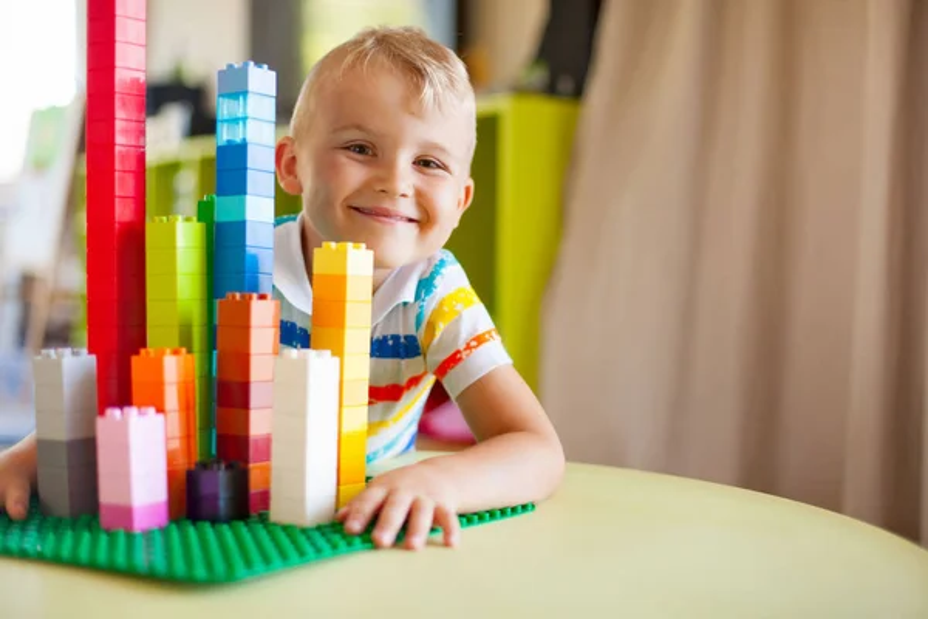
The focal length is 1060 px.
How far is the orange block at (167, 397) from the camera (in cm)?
72.1
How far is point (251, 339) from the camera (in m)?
0.74
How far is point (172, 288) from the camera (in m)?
0.76
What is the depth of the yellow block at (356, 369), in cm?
73.7
